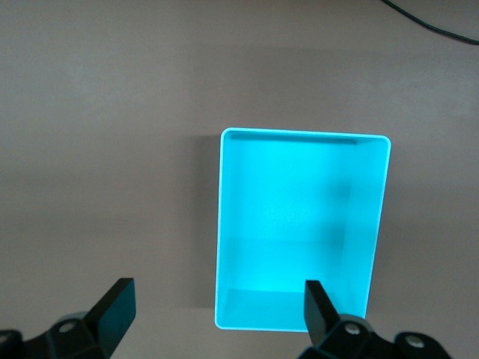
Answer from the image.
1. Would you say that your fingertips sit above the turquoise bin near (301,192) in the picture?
no
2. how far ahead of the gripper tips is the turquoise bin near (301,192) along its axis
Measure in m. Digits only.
0.348
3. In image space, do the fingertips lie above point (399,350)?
yes
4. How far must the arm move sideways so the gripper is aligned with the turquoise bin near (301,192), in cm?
right by 12.1
